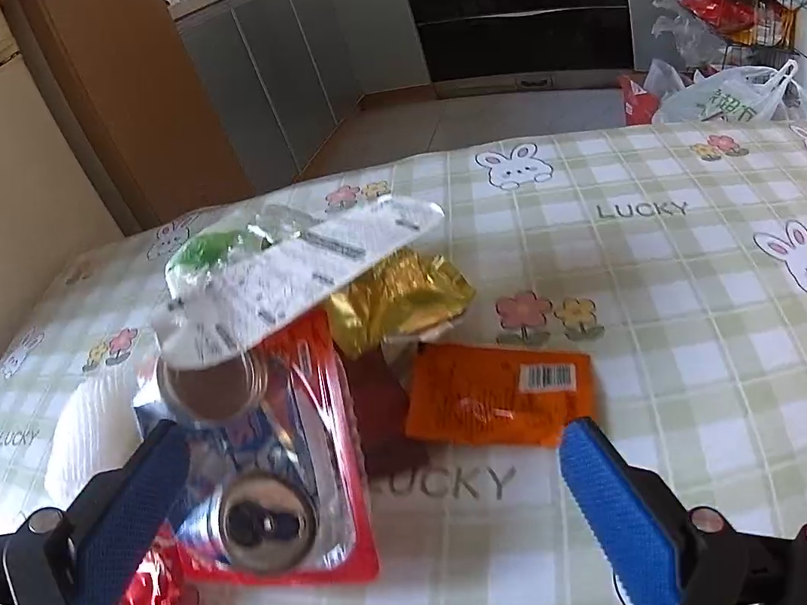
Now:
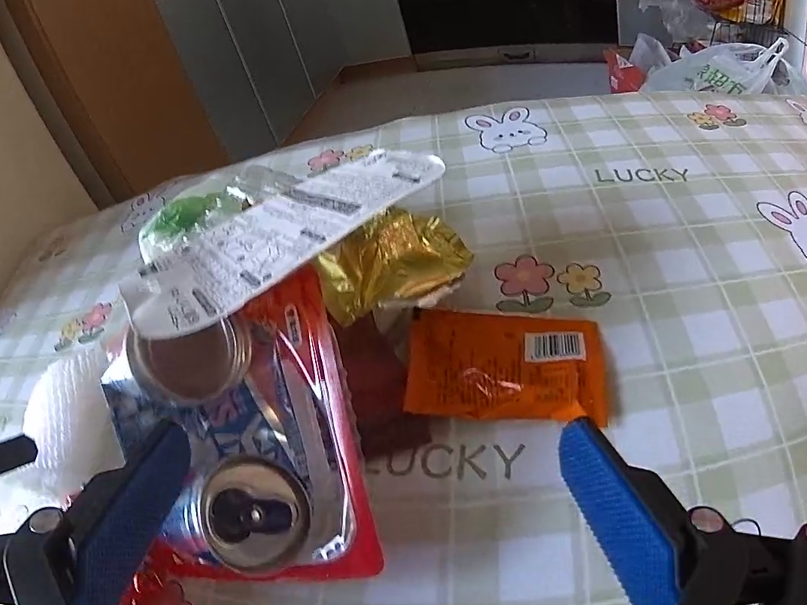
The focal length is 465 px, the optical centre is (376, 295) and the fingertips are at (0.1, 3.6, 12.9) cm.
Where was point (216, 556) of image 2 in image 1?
[229, 562]
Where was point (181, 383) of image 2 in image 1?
[205, 407]
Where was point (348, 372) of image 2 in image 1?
[355, 400]
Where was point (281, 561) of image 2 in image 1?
[288, 567]
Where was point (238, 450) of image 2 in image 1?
[254, 467]
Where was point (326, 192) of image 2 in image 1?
[336, 237]
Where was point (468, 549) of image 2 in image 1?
[460, 562]
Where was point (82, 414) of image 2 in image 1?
[110, 431]
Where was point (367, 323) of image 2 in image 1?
[374, 356]
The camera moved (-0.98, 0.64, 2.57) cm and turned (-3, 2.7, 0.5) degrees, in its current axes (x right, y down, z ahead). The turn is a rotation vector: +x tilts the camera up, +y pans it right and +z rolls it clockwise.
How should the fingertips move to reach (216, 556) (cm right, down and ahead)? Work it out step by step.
In image 1: (229, 562)
Lens distortion: too large to triangulate
Depth by eye: about 16.3 cm
Right of the camera: about -6.7 cm
Down from the camera: about 10.9 cm
From the fingertips = (right, down, depth) - fingertips = (-6.7, 10.9, 16.3) - (0.1, 3.6, 12.9) = (-6.8, 7.3, 3.4) cm
Is that point where the fingertips would close? no
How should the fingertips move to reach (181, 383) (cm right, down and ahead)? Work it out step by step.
In image 1: (205, 407)
Lens distortion: too large to triangulate
Depth by eye: about 18.1 cm
Right of the camera: about -8.2 cm
Down from the camera: about 3.7 cm
From the fingertips = (right, down, depth) - fingertips = (-8.2, 3.7, 18.1) - (0.1, 3.6, 12.9) = (-8.3, 0.1, 5.2) cm
Is that point where the fingertips would close? no
